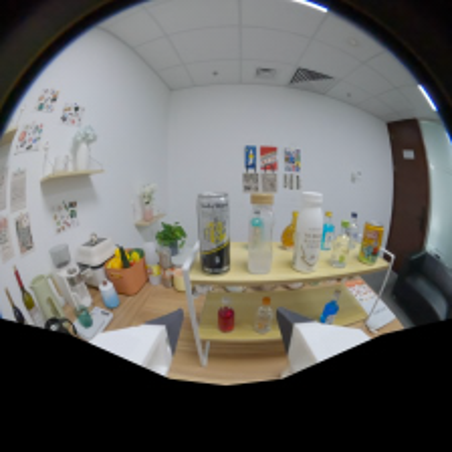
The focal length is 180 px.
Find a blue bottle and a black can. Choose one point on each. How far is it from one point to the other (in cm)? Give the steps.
Blue bottle: at (327, 307), depth ≈ 34.1 cm
Black can: at (212, 235), depth ≈ 28.7 cm
Gap across the image ≈ 32.3 cm
Depth gap = 34.1 - 28.7 = 5.4 cm
Total distance = √(gap across the image² + depth gap²) = √(32.3² + 5.4²) = 32.7 cm
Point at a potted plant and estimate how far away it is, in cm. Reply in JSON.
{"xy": [170, 241], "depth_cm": 145.0}
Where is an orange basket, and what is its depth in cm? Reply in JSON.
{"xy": [126, 275], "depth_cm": 66.4}
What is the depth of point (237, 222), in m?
2.170
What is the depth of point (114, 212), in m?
1.074
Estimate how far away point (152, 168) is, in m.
1.633
